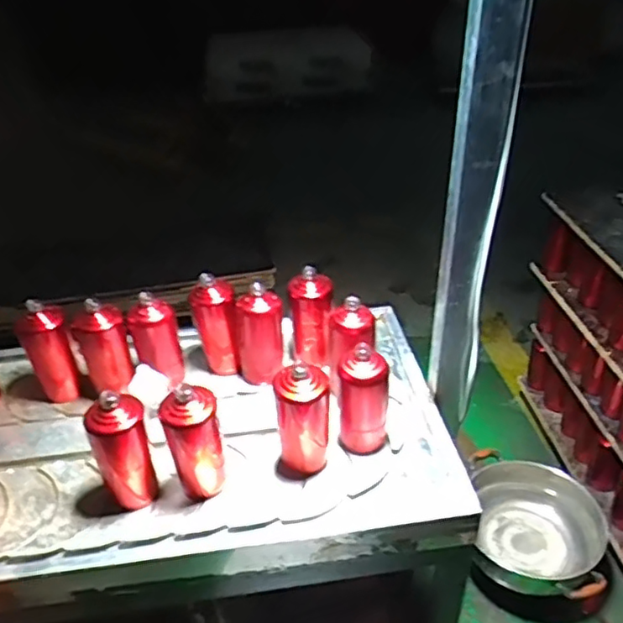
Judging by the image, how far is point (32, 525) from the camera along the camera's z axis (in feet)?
3.040

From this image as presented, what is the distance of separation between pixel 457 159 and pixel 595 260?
865 mm

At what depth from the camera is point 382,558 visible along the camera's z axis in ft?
3.037

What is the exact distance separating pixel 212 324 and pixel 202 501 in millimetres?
342

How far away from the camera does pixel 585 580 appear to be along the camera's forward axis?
136.1cm

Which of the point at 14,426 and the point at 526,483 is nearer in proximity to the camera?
the point at 14,426

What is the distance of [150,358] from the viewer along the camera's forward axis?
3.780 ft

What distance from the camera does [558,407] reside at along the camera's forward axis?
6.329 ft

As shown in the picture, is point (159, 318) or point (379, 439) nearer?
point (379, 439)

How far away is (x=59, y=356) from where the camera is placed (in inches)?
44.16

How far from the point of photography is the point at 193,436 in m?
0.890

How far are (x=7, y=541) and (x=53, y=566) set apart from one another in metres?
0.095

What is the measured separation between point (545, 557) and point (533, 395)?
60.4 cm

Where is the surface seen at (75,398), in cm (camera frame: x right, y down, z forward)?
(-44.2, 16.3, 116.3)

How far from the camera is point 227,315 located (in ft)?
3.717

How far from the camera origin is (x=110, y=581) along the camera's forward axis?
88.1cm

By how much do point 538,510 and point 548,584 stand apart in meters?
0.227

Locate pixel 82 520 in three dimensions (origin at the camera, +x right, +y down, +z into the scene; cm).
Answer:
(-34.3, 31.4, 92.8)

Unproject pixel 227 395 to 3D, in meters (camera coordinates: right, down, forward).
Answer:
(-0.157, 0.159, 1.164)

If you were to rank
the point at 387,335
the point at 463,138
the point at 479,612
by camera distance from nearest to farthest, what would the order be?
the point at 463,138 → the point at 387,335 → the point at 479,612

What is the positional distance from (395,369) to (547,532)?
2.369ft

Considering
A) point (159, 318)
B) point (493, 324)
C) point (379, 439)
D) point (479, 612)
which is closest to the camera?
point (379, 439)

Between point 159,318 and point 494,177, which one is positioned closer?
point 494,177
